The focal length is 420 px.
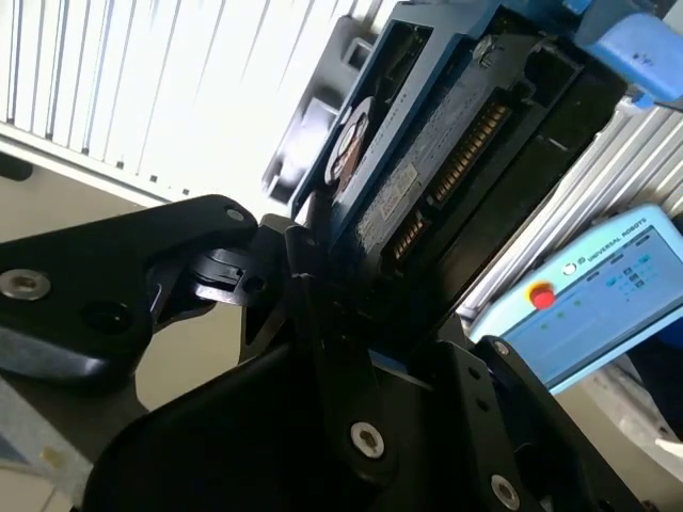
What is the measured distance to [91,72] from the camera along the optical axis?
1.480 ft

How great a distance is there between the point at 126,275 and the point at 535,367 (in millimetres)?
672

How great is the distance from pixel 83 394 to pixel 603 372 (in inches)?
43.31

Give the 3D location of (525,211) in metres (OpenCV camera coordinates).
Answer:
(0.042, -0.009, 0.094)

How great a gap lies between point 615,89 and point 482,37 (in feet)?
0.11

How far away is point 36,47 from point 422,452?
551 millimetres

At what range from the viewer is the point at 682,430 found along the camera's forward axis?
2.466ft

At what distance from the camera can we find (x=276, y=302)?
114 millimetres

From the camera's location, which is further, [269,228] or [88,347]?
[269,228]

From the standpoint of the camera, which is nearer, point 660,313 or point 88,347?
point 88,347

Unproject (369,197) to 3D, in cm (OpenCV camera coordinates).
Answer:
(0.9, -1.7, 12.8)

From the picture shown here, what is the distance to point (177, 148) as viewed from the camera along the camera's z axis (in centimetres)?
49.7

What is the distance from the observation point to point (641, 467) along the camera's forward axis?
226.7 cm

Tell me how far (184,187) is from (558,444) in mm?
507

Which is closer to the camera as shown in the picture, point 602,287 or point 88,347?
point 88,347

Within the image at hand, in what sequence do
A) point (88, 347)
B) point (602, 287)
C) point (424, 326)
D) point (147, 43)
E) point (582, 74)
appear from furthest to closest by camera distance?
point (602, 287) > point (147, 43) > point (424, 326) > point (582, 74) > point (88, 347)

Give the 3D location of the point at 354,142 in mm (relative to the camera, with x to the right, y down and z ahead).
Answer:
(6, -41, 156)

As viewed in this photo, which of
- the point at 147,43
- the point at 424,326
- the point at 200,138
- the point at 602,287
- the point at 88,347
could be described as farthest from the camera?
the point at 602,287

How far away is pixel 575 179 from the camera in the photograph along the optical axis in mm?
516

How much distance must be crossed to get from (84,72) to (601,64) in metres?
0.52

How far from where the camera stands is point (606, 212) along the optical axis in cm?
53.9

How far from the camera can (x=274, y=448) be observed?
0.219 ft

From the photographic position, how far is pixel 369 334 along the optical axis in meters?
0.11
